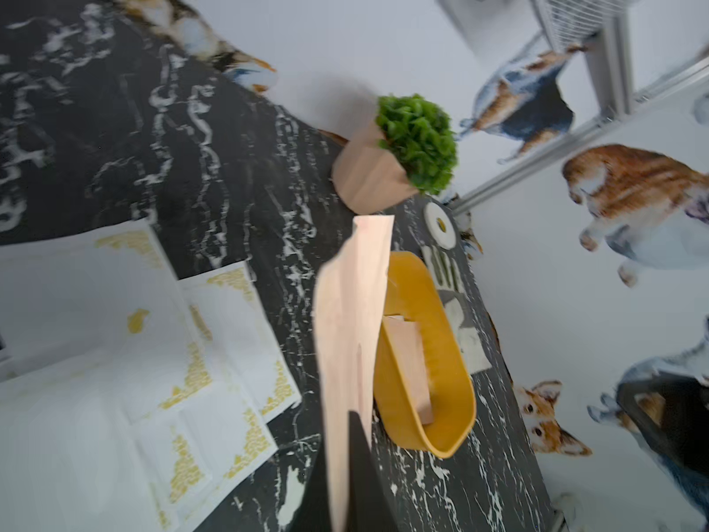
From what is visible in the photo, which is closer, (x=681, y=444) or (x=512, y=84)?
(x=681, y=444)

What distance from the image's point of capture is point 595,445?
0.642 metres

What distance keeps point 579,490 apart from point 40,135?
994 millimetres

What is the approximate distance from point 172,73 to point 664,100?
920mm

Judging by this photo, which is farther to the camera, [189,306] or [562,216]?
[562,216]

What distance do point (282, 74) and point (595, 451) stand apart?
2.956 ft

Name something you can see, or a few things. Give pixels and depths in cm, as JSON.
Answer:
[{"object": "stationery paper", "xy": [67, 295], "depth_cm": 19.8}]

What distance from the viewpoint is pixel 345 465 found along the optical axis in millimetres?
71

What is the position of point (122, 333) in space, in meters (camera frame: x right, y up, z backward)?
(-0.169, -0.046, -0.211)

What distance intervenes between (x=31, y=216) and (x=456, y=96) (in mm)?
615

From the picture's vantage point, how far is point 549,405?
0.703 metres

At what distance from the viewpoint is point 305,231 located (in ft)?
1.325

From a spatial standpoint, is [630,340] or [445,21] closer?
[445,21]

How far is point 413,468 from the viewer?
1.285ft

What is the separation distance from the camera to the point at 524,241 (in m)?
0.787

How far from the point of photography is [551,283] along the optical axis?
2.412ft

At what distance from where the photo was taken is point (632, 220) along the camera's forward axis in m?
0.650

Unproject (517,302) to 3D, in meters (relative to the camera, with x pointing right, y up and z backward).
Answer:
(0.416, -0.086, -0.780)
